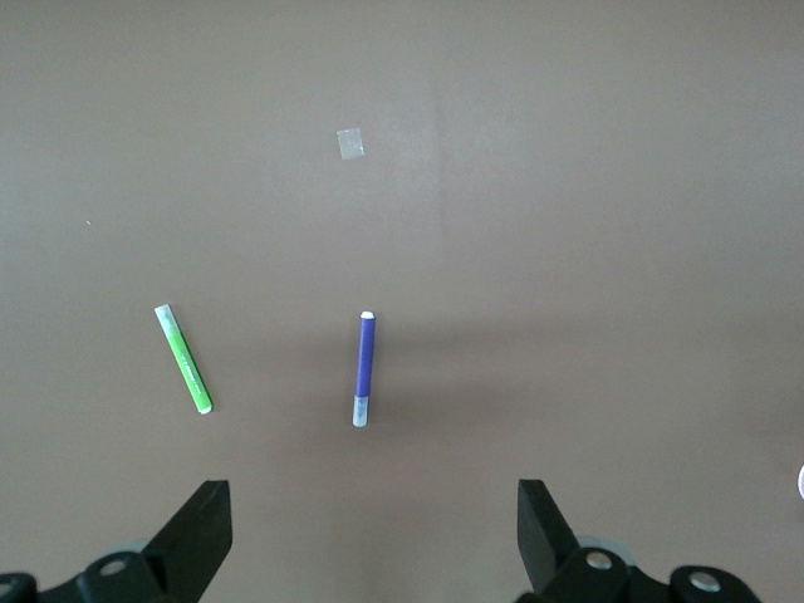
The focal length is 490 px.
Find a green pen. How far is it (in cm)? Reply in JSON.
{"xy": [166, 317], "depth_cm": 54.5}
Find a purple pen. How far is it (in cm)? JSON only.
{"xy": [367, 319], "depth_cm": 54.1}
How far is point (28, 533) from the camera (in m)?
0.60
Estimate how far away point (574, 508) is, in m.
0.58
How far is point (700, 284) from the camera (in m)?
0.54
